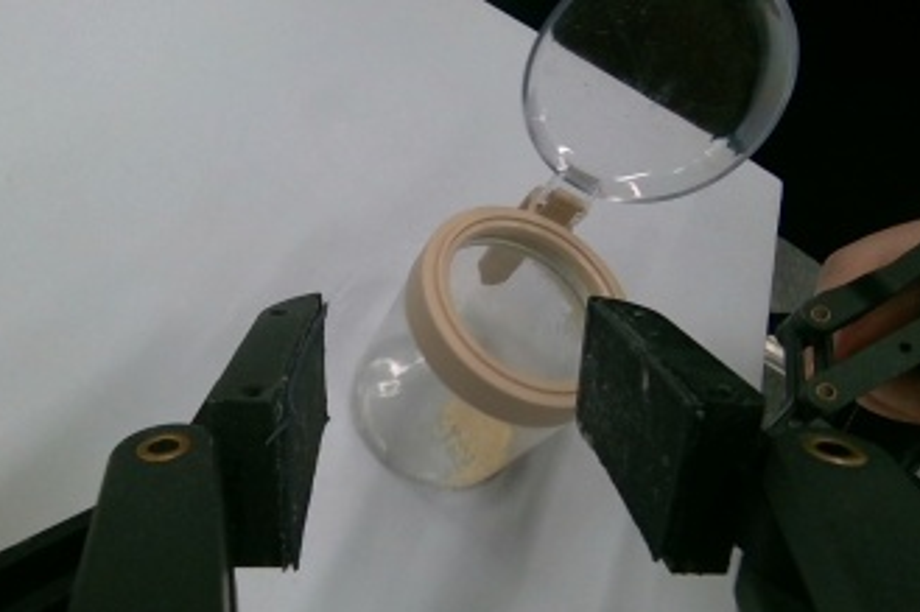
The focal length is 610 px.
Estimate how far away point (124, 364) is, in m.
0.245
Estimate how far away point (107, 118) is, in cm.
30.2
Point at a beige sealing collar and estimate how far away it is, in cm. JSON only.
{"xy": [527, 401], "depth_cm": 18.4}
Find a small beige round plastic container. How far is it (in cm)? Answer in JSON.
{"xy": [465, 378], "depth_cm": 18.7}
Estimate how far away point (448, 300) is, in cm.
19.3
